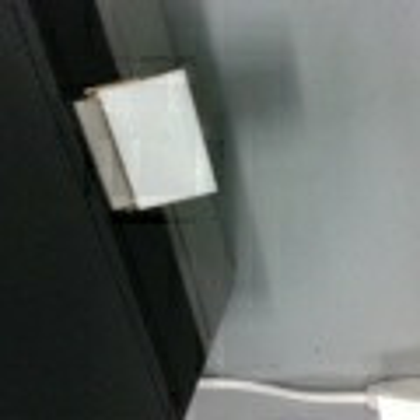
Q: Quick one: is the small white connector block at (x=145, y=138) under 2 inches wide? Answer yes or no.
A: yes
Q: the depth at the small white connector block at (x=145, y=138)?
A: around 7.4 inches
